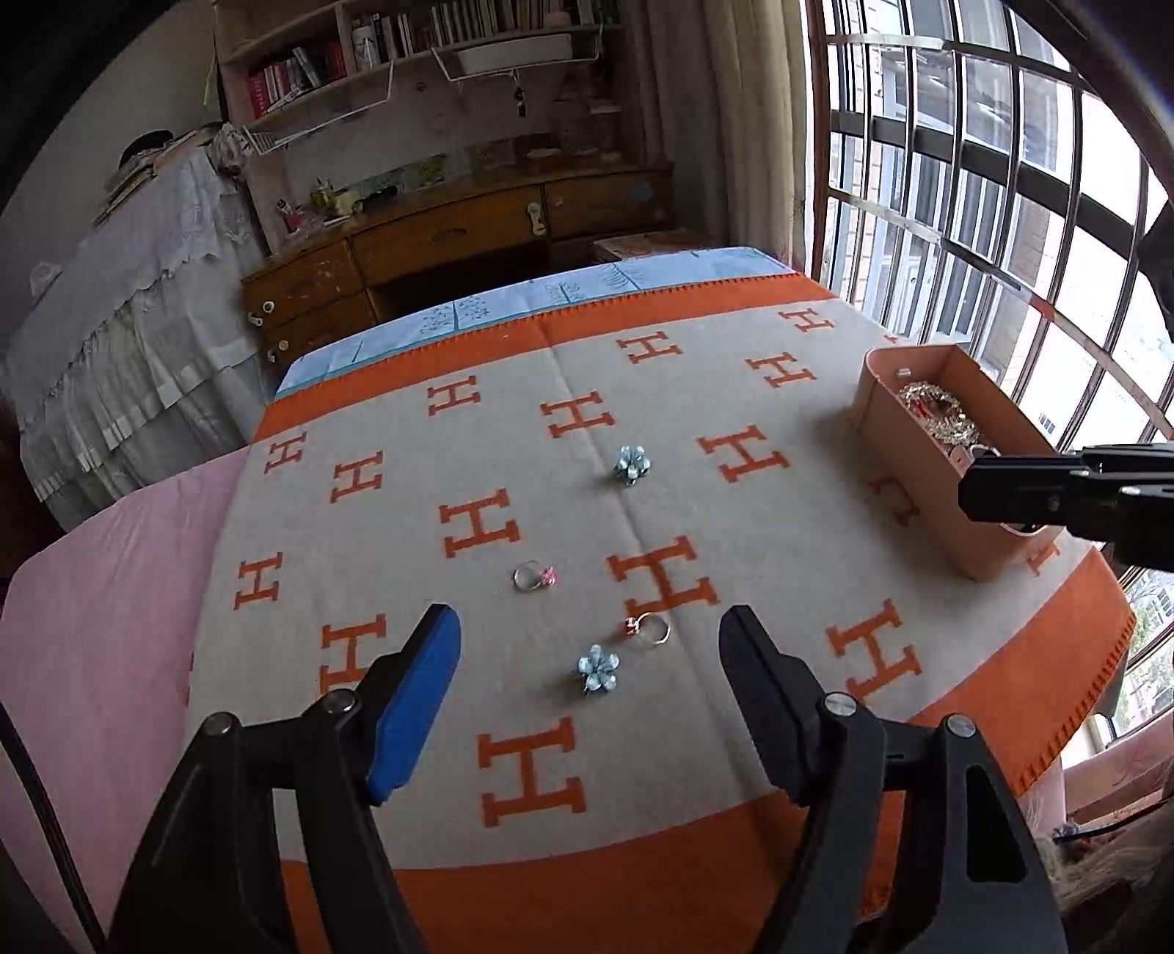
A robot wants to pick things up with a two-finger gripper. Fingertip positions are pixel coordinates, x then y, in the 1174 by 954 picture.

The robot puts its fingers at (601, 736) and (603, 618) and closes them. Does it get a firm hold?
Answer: Yes

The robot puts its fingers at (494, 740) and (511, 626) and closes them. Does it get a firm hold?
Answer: No

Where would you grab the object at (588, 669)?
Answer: [[558, 673], [640, 675]]

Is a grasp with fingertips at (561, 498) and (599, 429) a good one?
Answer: No

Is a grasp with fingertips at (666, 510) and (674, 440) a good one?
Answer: No

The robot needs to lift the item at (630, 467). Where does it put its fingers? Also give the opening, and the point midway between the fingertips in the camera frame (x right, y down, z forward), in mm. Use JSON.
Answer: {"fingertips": [[618, 499], [643, 440]], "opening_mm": 52, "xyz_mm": [29, -18, 276]}

